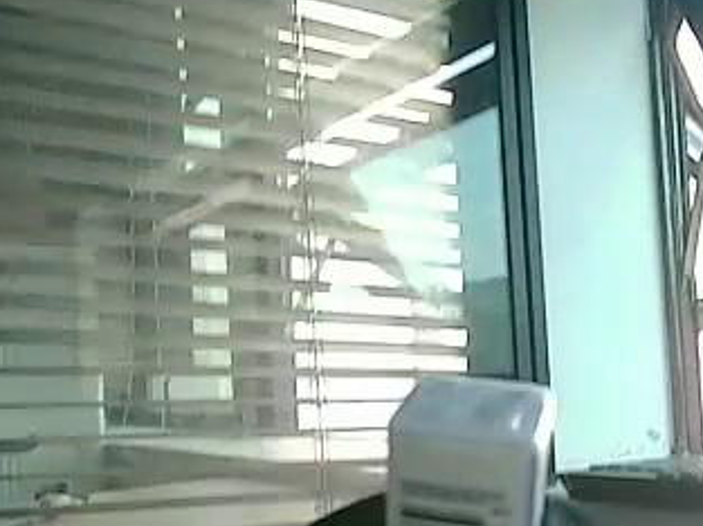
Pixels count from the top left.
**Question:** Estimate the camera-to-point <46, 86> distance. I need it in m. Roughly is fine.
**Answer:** 0.72

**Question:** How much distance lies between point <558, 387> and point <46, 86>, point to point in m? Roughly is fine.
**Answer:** 0.45

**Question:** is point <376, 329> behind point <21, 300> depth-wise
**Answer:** yes

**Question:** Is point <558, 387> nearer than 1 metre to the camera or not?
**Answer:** yes

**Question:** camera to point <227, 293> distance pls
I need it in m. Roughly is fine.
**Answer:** 0.76

